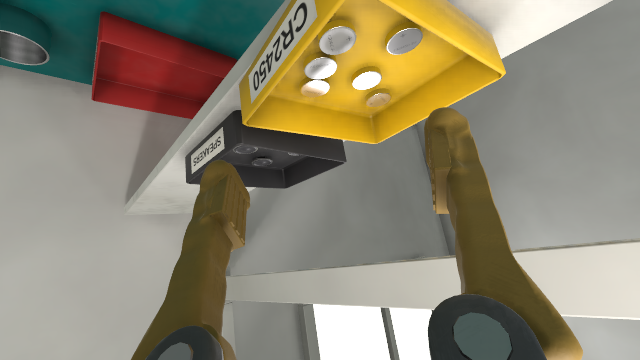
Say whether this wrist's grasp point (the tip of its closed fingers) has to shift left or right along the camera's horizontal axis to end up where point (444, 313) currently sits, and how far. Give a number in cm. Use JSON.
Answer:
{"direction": "right", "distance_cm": 2.1}

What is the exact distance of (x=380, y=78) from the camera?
0.221 meters

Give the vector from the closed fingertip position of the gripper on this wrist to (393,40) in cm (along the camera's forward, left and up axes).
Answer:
(4.6, -4.4, 8.3)

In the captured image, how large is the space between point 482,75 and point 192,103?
2.292ft

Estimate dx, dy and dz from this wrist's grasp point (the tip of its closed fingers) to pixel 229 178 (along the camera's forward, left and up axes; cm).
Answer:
(-0.6, 4.7, -0.9)

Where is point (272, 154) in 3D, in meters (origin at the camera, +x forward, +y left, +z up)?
(0.364, 0.063, 0.034)

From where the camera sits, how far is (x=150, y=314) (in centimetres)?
60.4

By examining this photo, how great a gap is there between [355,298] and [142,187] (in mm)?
379

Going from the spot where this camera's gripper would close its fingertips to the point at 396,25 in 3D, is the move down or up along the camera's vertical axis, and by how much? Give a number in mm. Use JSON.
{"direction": "up", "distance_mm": 90}

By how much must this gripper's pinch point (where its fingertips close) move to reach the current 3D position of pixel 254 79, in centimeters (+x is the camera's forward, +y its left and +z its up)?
(5.0, 4.8, 5.9)

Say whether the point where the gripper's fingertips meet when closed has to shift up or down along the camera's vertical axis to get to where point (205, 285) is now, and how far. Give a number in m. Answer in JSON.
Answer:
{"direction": "down", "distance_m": 0.042}

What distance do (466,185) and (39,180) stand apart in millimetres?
760

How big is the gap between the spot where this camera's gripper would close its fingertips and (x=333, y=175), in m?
1.008

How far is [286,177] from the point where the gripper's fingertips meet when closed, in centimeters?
29.5

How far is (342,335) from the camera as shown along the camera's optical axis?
927 millimetres

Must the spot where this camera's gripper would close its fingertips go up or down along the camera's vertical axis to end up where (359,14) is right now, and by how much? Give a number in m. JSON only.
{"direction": "up", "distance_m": 0.089}

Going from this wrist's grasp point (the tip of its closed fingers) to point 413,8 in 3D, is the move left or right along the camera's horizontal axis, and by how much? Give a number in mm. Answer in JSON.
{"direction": "right", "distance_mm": 41}

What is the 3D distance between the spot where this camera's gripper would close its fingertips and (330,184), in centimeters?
97.9

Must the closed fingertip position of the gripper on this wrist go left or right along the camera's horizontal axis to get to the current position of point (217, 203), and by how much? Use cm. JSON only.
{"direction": "left", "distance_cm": 4.6}

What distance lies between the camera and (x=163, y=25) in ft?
1.635
